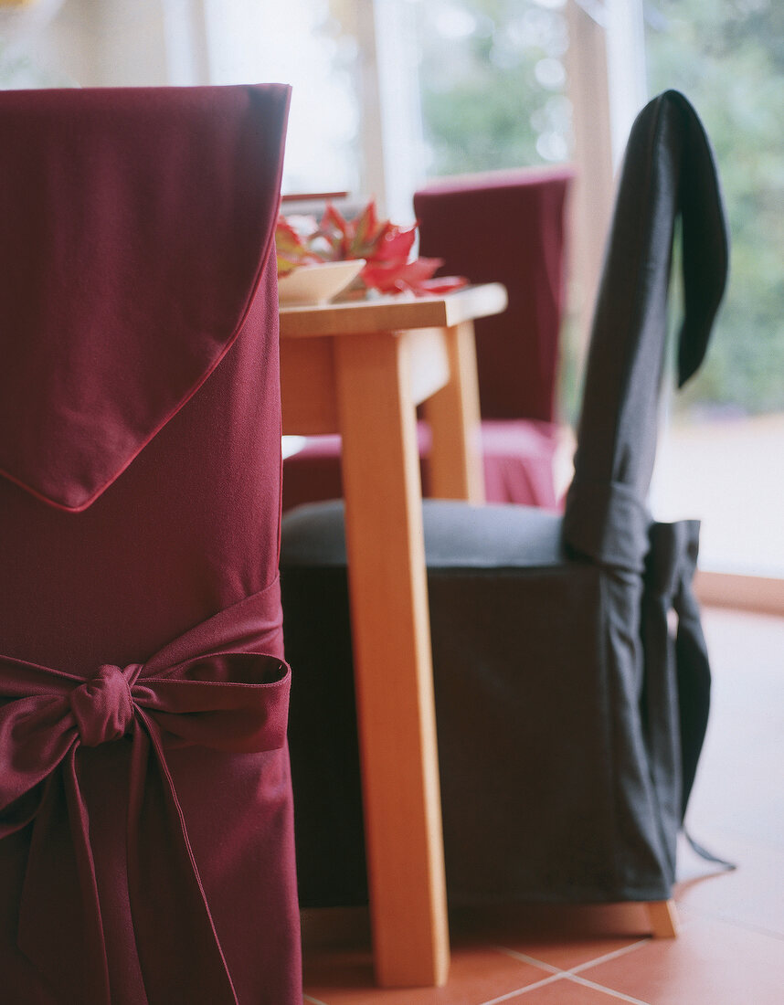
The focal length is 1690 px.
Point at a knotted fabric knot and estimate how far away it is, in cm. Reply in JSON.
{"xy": [102, 706], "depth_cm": 150.8}
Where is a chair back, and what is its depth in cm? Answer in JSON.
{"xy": [640, 323], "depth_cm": 188.9}
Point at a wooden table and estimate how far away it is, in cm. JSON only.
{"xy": [391, 575], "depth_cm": 185.2}
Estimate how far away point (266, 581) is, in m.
1.58
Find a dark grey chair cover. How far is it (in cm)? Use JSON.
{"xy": [546, 609], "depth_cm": 193.6}
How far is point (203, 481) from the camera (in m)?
1.54
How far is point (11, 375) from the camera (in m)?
1.47
